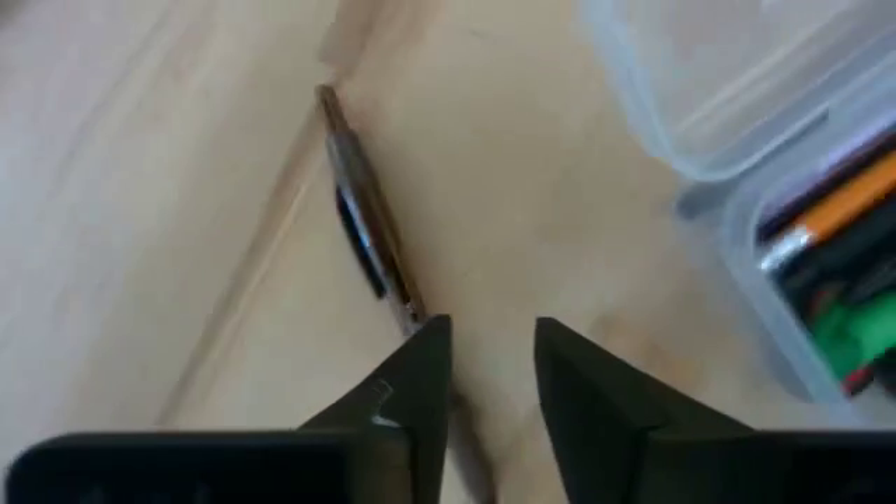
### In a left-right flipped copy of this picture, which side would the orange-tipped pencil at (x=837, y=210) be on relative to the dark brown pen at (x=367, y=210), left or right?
left

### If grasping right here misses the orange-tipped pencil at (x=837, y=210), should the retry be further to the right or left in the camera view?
right

